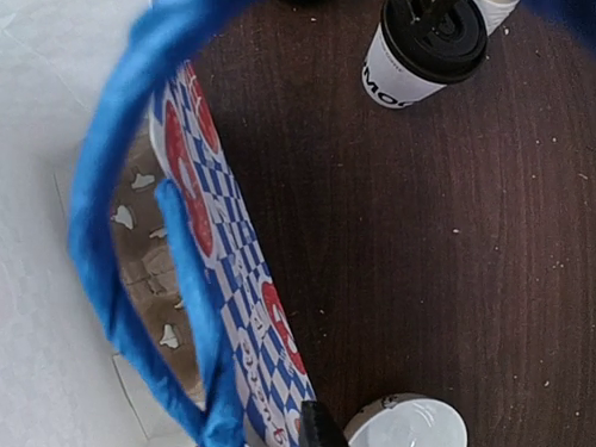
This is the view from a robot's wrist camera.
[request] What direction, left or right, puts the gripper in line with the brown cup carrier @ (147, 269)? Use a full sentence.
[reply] To center on the brown cup carrier @ (147, 269), the arm must translate left.
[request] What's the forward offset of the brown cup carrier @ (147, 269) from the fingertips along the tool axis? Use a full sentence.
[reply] The gripper's remaining advance to be level with the brown cup carrier @ (147, 269) is 22.9 cm.
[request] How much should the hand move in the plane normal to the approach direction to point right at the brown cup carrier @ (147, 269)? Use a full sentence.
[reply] To line the gripper up with the brown cup carrier @ (147, 269) in its own frame, it should move 10.9 cm to the left and 10.4 cm down.
